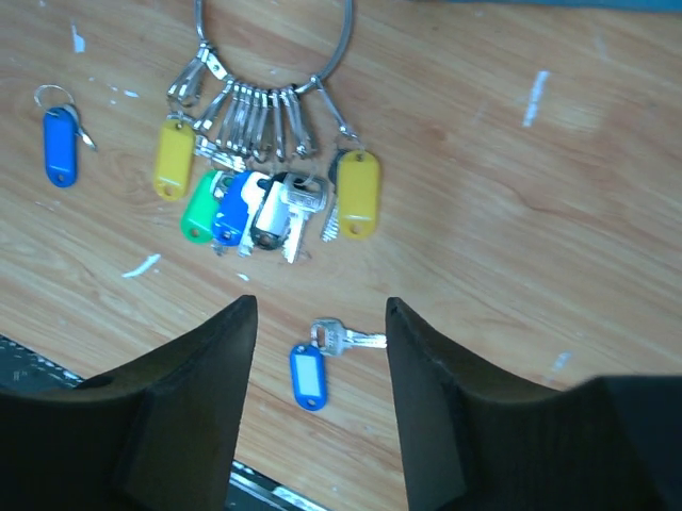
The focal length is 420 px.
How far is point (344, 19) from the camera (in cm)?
20.6
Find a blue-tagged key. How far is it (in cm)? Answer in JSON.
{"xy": [309, 380], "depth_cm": 26.4}
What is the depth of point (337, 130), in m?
0.222
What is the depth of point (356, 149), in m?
0.223
